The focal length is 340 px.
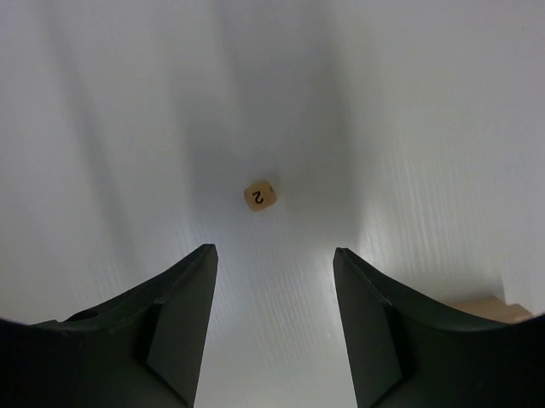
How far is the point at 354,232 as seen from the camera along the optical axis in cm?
20.9

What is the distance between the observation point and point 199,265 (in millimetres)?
120

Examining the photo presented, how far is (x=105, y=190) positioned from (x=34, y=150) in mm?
55

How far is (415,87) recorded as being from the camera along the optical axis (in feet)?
0.630

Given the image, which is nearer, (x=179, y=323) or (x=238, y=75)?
(x=179, y=323)

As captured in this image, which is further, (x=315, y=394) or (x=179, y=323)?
(x=315, y=394)

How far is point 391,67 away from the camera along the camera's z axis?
19.2 centimetres

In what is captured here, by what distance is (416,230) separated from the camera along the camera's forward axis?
8.04 inches

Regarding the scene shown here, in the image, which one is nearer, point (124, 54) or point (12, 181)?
point (124, 54)

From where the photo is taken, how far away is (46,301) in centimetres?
24.2

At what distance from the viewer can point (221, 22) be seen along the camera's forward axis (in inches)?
7.83

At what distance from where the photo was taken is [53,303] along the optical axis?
242mm

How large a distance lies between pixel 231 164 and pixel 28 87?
142 millimetres

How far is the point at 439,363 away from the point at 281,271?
0.167 m

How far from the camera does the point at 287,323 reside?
22.3 centimetres

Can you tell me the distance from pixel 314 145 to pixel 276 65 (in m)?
0.052

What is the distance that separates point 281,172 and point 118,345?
15.9 centimetres

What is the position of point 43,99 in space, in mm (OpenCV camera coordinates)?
(-148, -68, 219)

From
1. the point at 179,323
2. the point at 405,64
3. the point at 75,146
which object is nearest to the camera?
the point at 179,323

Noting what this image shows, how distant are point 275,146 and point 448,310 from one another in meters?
0.147

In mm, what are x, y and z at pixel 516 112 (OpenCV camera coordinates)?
(139, -52, 188)

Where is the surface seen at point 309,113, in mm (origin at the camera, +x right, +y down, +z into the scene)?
(22, -54, 201)

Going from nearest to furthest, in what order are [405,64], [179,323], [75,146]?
1. [179,323]
2. [405,64]
3. [75,146]
